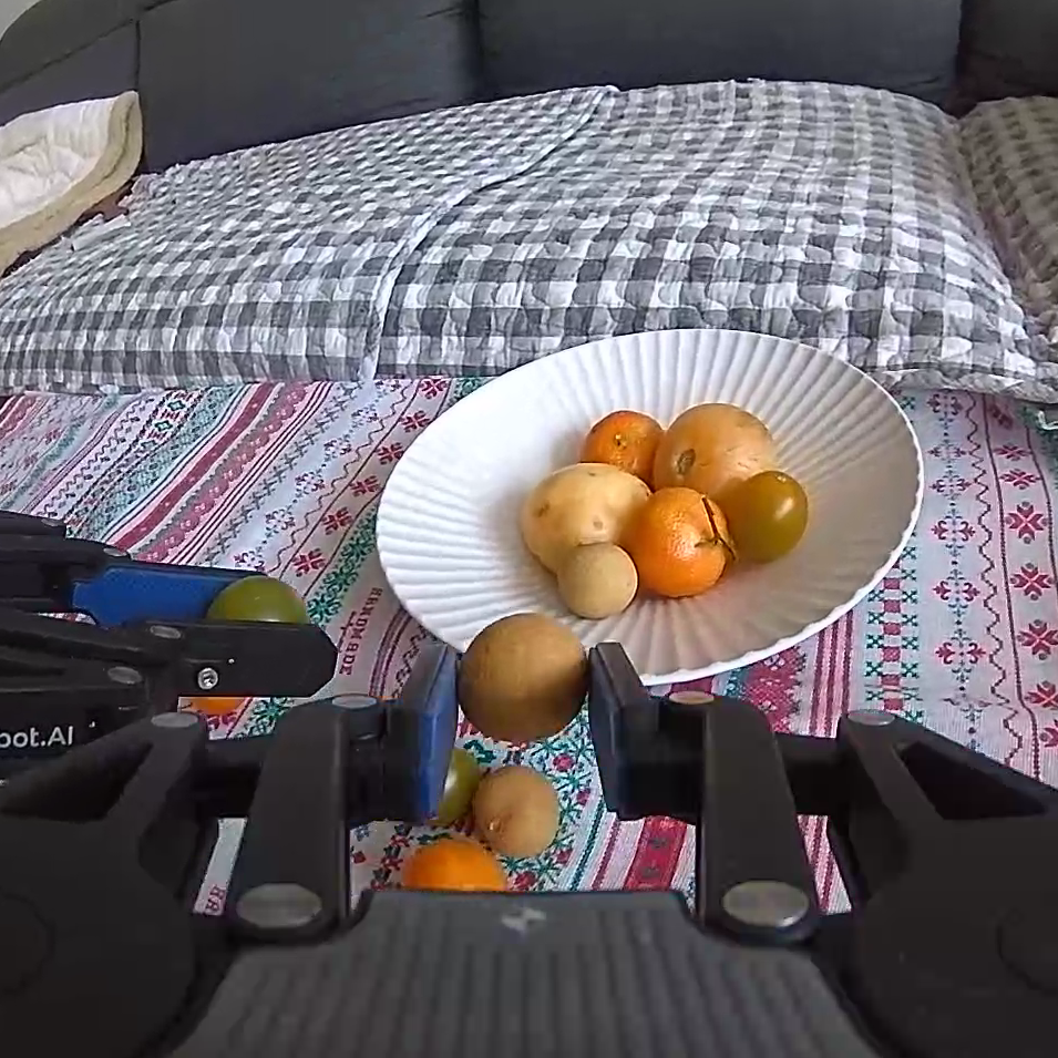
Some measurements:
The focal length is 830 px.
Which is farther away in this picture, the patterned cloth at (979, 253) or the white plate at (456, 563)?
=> The patterned cloth is further away.
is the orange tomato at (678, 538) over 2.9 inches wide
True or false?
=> false
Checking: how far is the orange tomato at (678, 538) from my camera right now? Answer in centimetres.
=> Estimated at 27.8 centimetres.
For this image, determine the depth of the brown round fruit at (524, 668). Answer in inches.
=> That's 5.2 inches.
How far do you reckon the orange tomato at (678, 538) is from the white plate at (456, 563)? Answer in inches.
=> ~3.4 inches
